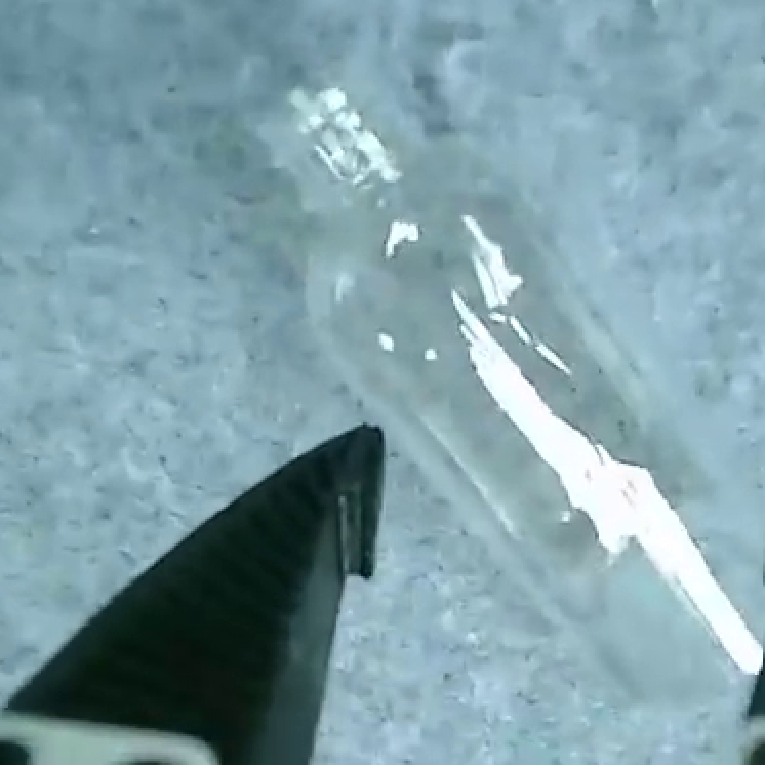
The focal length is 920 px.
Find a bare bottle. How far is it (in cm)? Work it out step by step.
Location: (497, 384)
Endpoints: (415, 463), (601, 325)
Apparent size = sqrt((601 - 415)^2 + (463 - 325)^2) = 232 px
True size: about 4.4 cm
Distance = focal length * true size / apparent size = 920 * 4.4 / 232 = 17.4 cm
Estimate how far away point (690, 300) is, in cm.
16.1
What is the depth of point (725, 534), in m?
0.187
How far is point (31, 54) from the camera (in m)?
0.135
